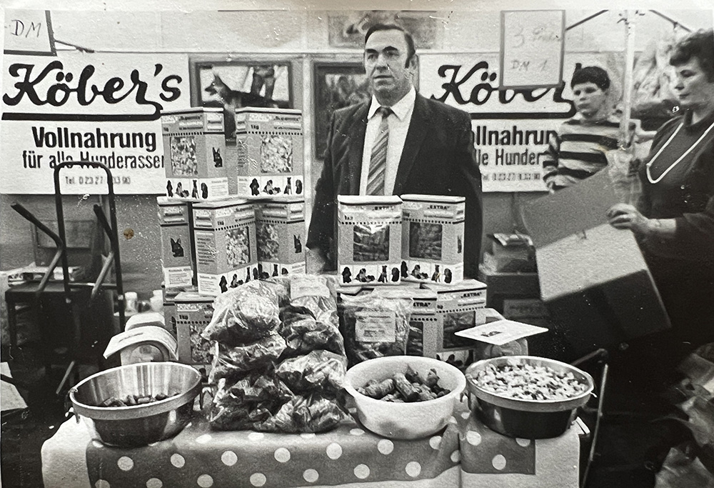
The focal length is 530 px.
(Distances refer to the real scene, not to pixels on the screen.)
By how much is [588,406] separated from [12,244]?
226 cm

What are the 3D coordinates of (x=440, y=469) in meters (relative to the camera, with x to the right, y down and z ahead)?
(0.27, 0.72, 1.71)

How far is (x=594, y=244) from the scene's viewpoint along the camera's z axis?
205 centimetres

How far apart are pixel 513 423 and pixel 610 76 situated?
4.22 ft

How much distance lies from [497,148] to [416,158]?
304 millimetres

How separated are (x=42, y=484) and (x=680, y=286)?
98.9 inches

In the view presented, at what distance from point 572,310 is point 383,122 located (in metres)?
1.03

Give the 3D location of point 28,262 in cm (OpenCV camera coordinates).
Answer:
(-121, 7, 197)

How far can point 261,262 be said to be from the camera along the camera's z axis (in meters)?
2.02

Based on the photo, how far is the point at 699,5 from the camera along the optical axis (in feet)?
6.33

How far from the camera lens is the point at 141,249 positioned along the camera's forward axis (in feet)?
6.57

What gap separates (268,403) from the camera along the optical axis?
5.70ft

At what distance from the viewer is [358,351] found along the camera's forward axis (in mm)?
1942

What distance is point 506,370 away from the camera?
1868 millimetres

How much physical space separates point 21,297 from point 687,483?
8.65 feet

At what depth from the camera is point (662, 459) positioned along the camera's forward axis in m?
2.07

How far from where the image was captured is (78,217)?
197cm

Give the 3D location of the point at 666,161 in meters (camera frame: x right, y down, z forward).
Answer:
(1.17, -0.31, 2.01)
